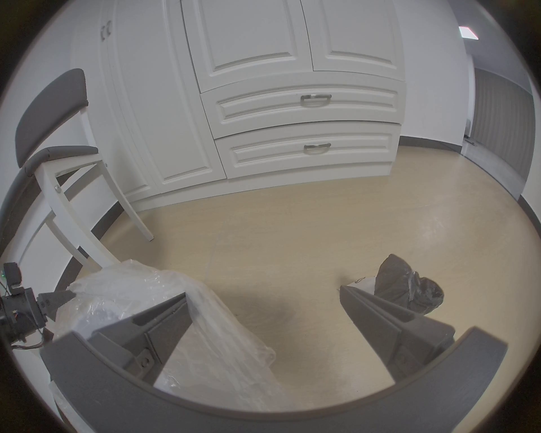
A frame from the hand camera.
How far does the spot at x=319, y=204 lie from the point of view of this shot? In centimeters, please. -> 52.8
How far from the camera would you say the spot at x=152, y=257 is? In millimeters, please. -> 451
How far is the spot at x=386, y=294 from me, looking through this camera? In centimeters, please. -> 15.8
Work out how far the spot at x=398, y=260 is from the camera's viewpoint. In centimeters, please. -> 15.2
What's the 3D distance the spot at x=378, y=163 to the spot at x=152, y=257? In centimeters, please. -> 104.1
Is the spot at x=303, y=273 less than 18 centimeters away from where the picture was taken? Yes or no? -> no
